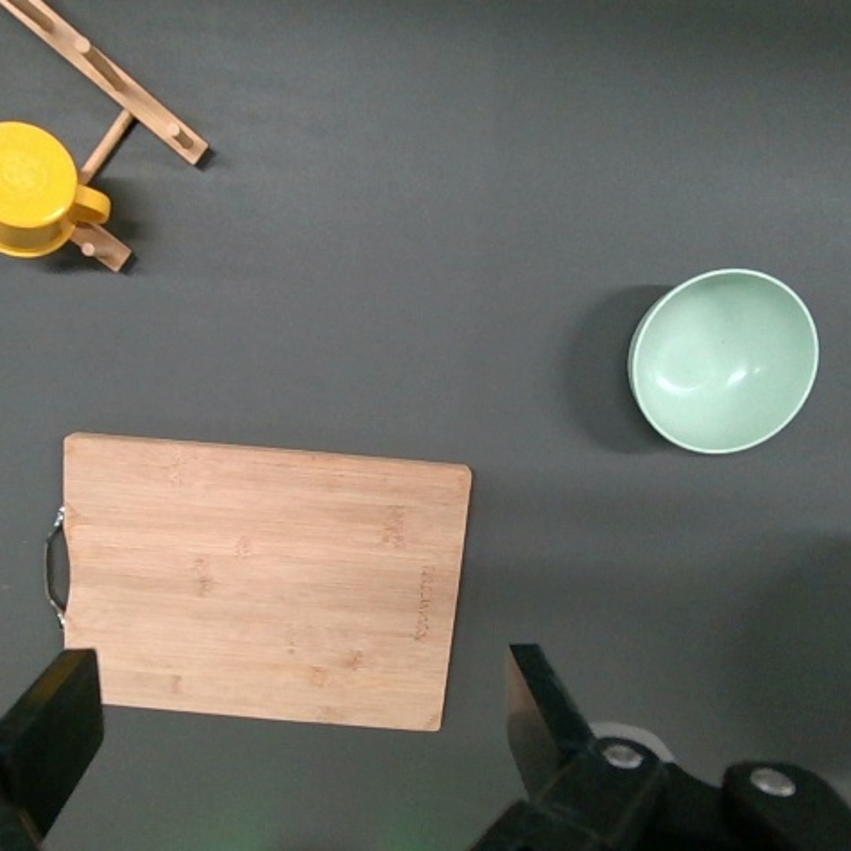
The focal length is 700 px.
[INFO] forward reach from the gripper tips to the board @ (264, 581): 0.410 meters
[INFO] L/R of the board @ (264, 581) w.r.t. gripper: left
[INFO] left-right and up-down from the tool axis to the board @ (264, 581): left: 0.062 meters / down: 0.102 meters
